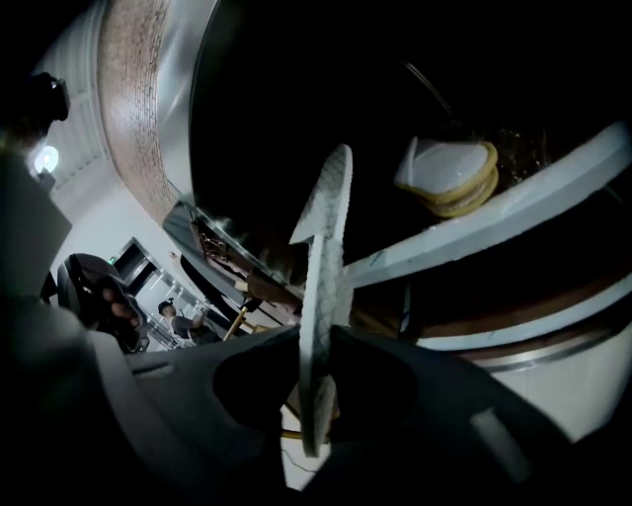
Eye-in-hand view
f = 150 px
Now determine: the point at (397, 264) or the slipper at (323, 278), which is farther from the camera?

The point at (397, 264)

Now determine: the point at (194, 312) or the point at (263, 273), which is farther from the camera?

The point at (194, 312)

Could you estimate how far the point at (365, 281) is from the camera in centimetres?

18.2 cm

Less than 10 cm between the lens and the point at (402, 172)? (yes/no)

No

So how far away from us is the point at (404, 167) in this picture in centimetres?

18.6 cm

